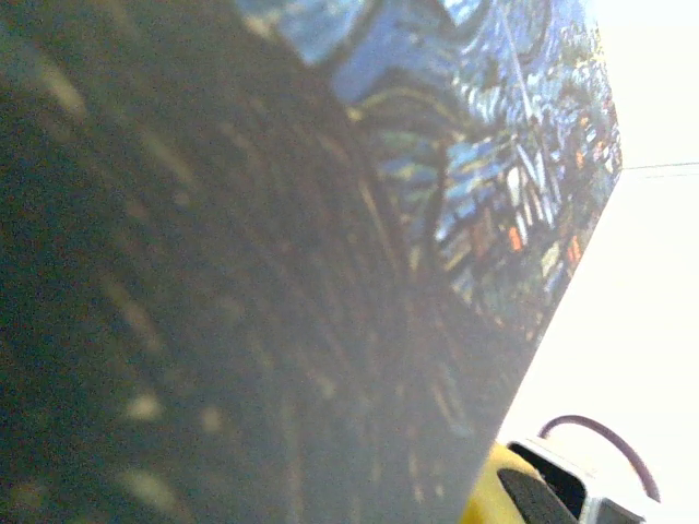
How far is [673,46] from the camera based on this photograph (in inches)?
20.19

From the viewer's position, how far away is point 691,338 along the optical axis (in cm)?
65.6

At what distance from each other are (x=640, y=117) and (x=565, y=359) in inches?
15.56

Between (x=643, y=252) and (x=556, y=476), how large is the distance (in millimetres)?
661

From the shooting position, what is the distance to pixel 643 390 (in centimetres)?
66.2

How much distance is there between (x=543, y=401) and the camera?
71.2cm

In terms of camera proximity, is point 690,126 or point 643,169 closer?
point 690,126

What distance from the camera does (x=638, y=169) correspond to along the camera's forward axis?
740mm

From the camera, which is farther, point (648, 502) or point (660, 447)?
point (660, 447)

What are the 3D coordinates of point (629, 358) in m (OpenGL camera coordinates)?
(0.456, -0.153, -0.680)

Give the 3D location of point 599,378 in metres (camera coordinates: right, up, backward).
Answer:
(0.412, -0.186, -0.689)

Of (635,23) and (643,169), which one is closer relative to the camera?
(635,23)

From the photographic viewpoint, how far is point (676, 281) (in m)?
0.683

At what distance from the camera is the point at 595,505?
0.187 meters

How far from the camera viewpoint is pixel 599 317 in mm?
713

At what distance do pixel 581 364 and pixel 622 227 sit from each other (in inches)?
9.69

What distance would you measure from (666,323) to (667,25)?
1.430 ft
